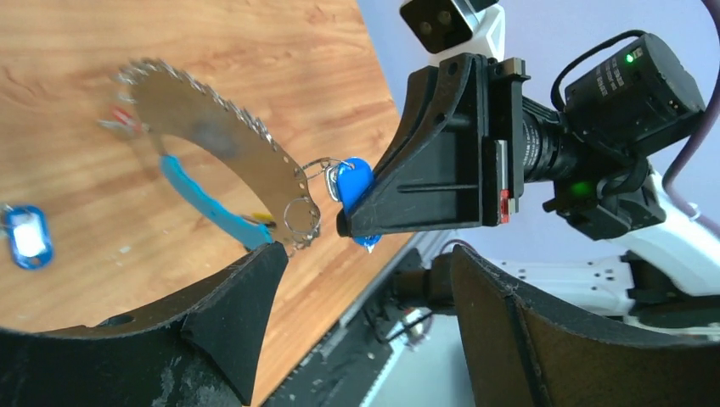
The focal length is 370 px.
Which direction and how far sideways to align the fingertips with the blue tag at pixel (x=25, y=222)? (Unit: centimetres) Format: JSON Positive means right.
Answer:
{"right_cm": -25.0}
how far ahead along the gripper direction is the blue tag at pixel (x=25, y=222)
(Unit: centimetres) Format: JSON
Answer:
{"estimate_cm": 7.8}
